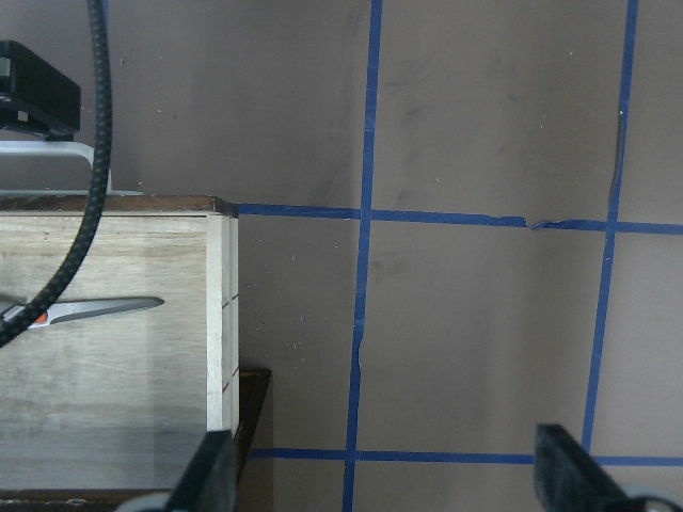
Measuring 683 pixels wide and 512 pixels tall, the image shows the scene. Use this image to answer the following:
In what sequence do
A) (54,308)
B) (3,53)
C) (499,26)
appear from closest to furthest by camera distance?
(3,53), (54,308), (499,26)

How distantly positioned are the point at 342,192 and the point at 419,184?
7.3cm

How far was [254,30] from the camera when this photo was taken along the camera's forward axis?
441 mm

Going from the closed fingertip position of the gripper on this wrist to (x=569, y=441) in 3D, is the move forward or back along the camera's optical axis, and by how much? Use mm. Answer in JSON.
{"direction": "back", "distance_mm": 30}

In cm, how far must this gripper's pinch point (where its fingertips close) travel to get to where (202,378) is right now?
22.4

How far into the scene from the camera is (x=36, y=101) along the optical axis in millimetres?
254

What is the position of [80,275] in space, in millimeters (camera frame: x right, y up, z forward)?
(-183, -13, 346)

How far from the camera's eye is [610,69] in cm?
45.8

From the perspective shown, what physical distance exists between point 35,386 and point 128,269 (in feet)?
0.345

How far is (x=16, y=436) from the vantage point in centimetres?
34.6

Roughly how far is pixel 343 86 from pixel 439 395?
308 mm

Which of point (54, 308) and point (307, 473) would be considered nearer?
point (54, 308)

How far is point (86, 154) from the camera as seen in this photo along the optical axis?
338 millimetres

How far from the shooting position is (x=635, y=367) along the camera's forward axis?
493 mm

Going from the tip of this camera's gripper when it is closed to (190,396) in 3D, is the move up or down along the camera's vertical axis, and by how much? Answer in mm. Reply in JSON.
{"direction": "down", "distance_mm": 40}

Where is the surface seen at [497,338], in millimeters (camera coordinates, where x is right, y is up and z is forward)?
(151, -79, 483)

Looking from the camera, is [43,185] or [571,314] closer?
[43,185]

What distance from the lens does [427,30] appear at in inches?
17.59

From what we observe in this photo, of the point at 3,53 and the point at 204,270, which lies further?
the point at 204,270

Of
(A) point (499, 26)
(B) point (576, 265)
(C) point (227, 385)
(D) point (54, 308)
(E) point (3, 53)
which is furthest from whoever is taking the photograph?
(B) point (576, 265)

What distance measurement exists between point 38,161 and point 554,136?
47.4 centimetres

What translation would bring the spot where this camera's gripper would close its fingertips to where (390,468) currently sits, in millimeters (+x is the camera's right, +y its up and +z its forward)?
(35, -153, 334)

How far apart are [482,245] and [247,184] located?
229 millimetres

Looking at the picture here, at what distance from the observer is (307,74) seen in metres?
0.447

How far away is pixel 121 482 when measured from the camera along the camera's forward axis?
0.351 metres

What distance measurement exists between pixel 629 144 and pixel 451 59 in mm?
187

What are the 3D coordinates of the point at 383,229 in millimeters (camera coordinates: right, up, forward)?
(39, 26, 466)
